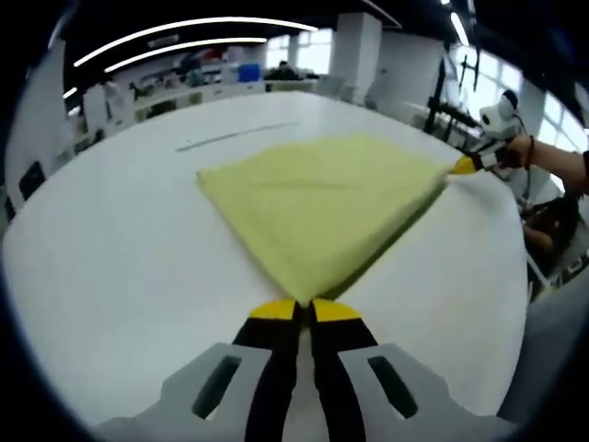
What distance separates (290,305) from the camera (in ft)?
0.322

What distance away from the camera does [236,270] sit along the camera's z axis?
13.9 cm

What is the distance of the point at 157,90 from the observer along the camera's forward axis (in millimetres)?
3321

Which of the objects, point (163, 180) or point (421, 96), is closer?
point (163, 180)

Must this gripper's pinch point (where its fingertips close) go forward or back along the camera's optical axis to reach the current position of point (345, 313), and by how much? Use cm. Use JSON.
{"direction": "back", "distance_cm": 3.4}

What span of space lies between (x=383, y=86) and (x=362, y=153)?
16.016 ft

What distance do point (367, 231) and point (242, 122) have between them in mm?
406

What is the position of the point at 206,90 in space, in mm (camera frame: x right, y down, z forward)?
(-1032, -1363, 1624)

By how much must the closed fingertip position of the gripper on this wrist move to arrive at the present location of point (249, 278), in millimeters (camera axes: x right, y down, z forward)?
(-35, -5, 11)

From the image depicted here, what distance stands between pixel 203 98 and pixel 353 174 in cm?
218.7

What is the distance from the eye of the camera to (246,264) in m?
0.144

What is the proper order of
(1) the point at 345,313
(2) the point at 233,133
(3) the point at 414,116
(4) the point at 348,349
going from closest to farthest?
(4) the point at 348,349, (1) the point at 345,313, (2) the point at 233,133, (3) the point at 414,116

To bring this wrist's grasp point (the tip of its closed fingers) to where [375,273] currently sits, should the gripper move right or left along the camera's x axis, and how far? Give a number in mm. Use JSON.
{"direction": "right", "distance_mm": 60}

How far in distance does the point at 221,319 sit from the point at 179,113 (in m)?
0.803

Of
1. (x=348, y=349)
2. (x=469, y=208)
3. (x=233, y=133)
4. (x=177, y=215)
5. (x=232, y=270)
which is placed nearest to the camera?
(x=348, y=349)

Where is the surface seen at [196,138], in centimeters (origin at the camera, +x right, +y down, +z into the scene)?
(-22.1, -16.3, 34.7)

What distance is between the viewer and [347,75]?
345.6 centimetres

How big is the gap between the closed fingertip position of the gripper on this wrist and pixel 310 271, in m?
0.017

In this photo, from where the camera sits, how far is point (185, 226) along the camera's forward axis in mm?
168

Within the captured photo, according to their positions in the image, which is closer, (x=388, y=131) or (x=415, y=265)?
(x=415, y=265)

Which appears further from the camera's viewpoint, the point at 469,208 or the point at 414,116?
the point at 414,116

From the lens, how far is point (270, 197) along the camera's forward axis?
0.652 ft

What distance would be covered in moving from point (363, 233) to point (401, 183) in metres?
0.123

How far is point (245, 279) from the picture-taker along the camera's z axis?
0.134 meters

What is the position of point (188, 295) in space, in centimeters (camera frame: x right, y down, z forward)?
(-8.3, 5.8, 11.8)

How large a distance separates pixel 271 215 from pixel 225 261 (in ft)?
0.194

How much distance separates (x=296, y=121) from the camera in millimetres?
451
